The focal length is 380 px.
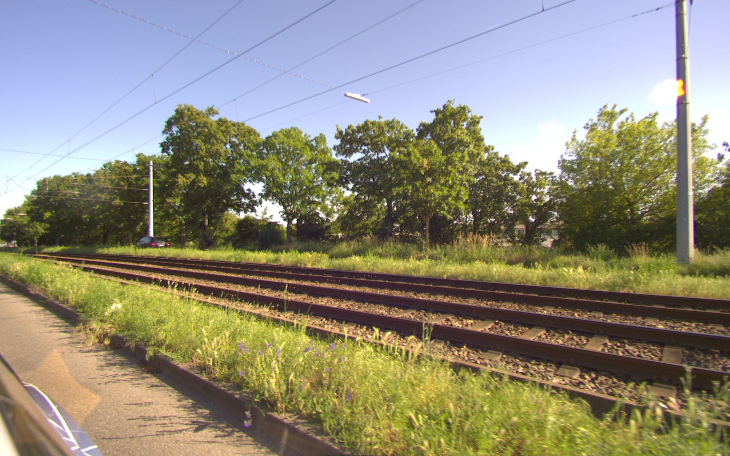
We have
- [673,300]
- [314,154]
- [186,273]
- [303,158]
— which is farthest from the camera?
[314,154]

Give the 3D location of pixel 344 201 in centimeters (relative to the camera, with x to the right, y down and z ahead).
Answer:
(-150, -251, 3901)

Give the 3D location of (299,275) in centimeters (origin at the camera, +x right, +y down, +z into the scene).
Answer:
(-173, 137, 1092)

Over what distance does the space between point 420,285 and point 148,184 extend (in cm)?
4865

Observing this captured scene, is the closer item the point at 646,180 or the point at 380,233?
the point at 646,180

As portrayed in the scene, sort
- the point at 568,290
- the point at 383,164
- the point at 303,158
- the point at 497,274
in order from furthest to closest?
the point at 303,158 > the point at 383,164 > the point at 497,274 > the point at 568,290

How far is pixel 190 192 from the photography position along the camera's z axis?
35.0 meters

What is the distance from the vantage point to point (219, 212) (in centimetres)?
3609

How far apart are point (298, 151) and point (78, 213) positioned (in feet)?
184

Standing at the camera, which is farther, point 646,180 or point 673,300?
point 646,180

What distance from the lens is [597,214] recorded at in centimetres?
2052

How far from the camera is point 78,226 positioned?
6739 centimetres

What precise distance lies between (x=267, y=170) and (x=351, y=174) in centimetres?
692

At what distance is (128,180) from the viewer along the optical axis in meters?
50.6

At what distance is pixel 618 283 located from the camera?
8.09 metres

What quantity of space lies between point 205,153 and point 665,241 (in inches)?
1354

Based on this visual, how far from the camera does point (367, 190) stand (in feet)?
101

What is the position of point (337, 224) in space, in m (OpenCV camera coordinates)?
(-2.54, -0.33, 44.11)

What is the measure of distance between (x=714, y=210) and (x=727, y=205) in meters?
0.56

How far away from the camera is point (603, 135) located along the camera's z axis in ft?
73.3

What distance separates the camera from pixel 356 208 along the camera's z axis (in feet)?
117

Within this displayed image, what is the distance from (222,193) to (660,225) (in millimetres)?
30465

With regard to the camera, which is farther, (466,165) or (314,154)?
(314,154)
